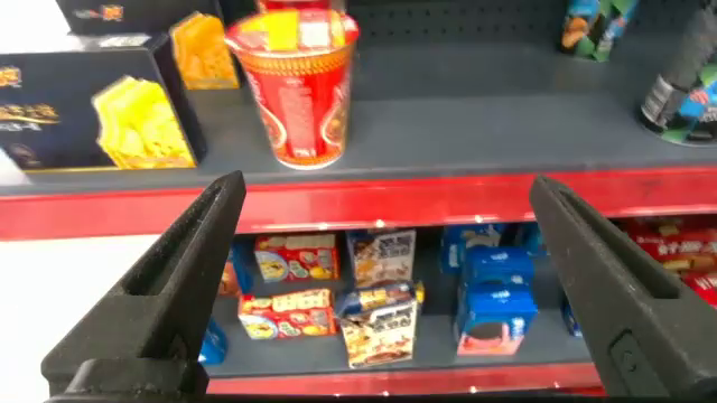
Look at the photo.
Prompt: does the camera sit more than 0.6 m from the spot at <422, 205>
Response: No.

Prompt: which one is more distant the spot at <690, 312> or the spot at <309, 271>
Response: The spot at <309, 271> is more distant.

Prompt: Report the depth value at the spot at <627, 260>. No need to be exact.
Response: Its depth is about 0.09 m.

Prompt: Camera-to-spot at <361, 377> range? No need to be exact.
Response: Around 0.59 m.

